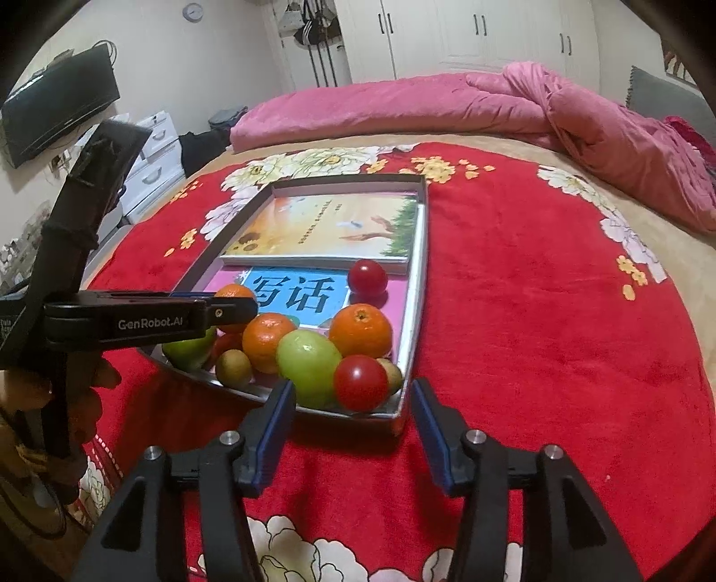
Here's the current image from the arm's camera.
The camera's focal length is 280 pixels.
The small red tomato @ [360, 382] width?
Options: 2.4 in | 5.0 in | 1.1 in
1.1 in
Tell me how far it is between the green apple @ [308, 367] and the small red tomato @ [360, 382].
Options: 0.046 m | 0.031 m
0.031 m
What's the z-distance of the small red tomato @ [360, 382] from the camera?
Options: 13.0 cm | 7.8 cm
13.0 cm
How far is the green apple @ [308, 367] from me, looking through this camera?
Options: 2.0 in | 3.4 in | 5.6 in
5.6 in
